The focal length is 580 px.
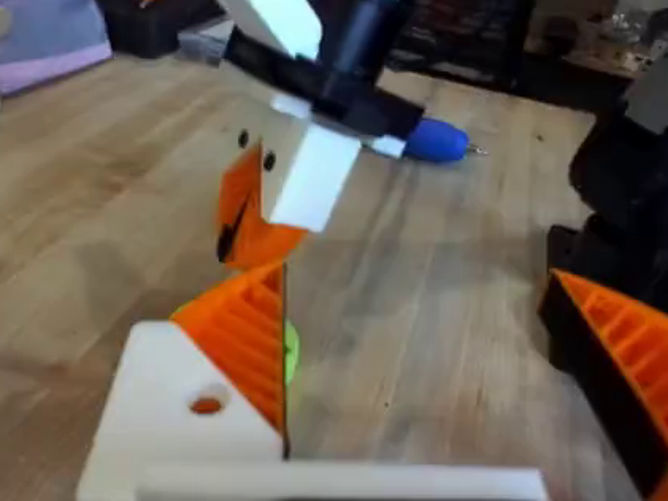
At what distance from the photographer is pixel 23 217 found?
18.57 inches

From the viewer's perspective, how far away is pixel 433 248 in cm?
53.7

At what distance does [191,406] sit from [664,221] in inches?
15.04

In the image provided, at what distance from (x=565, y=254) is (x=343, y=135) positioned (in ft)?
1.108

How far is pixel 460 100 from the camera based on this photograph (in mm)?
864

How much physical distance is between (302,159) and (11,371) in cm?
23.2

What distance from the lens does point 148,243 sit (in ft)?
1.544

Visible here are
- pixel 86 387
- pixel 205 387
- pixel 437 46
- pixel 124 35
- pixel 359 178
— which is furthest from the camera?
pixel 437 46

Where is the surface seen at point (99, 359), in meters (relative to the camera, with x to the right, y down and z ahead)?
(-0.153, 0.071, 0.362)

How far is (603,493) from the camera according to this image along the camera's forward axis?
0.351 metres

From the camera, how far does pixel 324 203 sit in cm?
28.2

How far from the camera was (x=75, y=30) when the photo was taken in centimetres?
73.4

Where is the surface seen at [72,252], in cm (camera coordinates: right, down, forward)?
(-20.9, 0.2, 44.5)

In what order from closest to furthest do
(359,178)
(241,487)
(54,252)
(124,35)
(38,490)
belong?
(241,487) → (38,490) → (54,252) → (359,178) → (124,35)

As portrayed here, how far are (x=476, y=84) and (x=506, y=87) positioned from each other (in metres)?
0.084

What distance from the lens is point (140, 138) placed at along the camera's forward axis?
24.45 inches

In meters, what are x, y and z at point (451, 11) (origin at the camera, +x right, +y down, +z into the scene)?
(0.321, -0.662, 1.658)

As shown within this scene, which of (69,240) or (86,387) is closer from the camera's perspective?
(86,387)

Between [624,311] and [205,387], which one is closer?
[205,387]

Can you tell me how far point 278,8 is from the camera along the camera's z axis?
240 millimetres

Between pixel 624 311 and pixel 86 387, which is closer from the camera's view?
pixel 624 311

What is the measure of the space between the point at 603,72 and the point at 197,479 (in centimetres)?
189.1

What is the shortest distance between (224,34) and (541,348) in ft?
2.149
